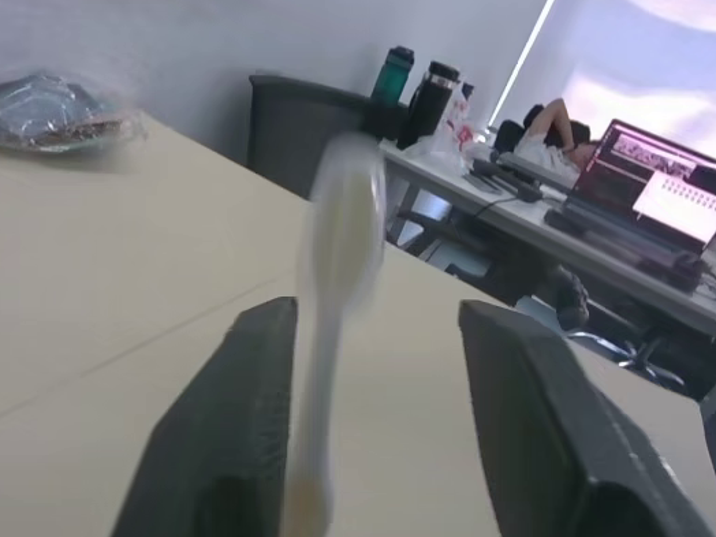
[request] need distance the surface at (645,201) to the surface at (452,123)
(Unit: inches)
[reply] 18.9 inches
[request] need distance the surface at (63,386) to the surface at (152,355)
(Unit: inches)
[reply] 2.3 inches
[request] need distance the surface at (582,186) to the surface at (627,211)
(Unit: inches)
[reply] 4.6 inches
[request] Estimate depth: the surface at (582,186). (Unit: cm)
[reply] 129.8 centimeters
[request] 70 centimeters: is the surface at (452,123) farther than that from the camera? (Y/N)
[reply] Y
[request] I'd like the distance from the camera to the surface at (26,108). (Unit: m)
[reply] 0.576 meters
